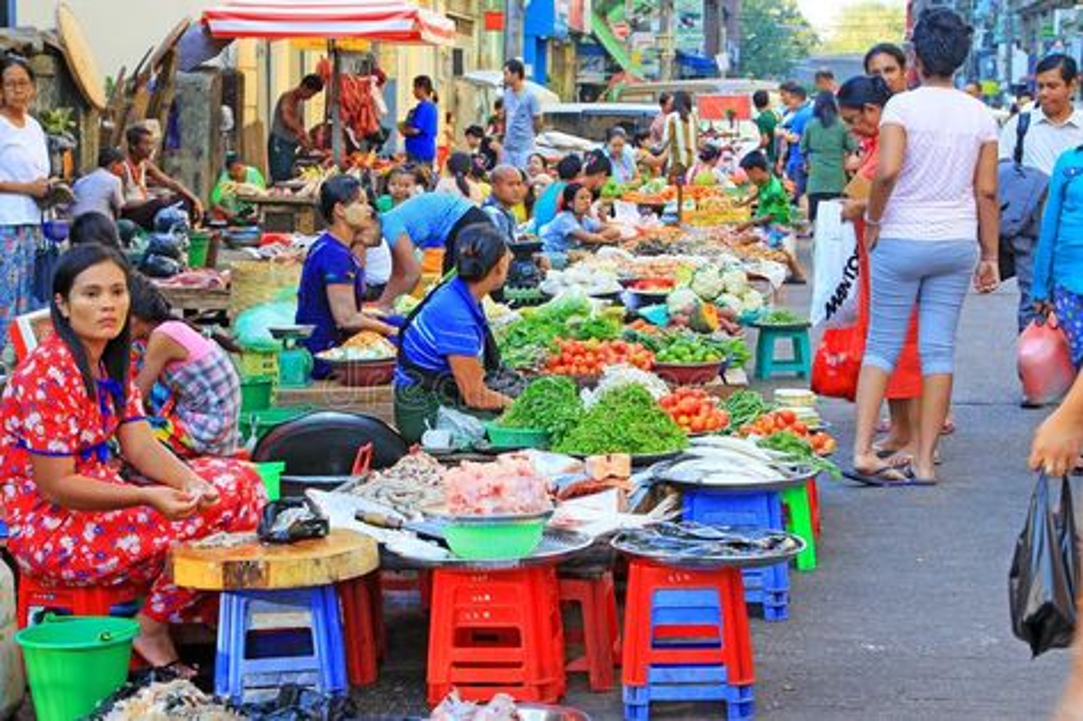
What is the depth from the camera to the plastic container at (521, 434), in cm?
1196.7
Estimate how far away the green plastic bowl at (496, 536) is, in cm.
904.0
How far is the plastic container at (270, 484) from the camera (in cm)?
1063.3
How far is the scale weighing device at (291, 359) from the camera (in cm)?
1415.9
